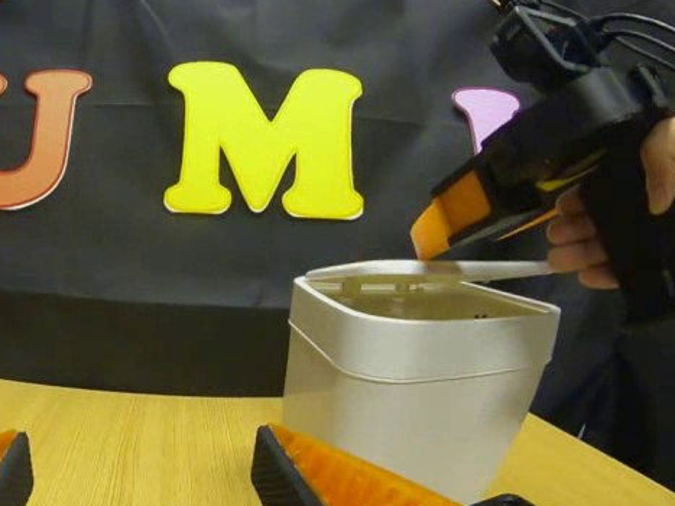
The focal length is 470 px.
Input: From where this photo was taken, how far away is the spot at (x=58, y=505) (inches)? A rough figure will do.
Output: 13 in
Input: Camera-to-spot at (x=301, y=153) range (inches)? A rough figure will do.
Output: 31 in
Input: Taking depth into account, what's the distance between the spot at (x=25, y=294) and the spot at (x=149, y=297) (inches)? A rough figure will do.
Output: 8 in
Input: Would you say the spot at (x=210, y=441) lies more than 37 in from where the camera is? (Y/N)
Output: N
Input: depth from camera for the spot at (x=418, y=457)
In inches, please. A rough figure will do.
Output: 12 in
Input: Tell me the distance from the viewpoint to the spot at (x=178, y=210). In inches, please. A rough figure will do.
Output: 27 in
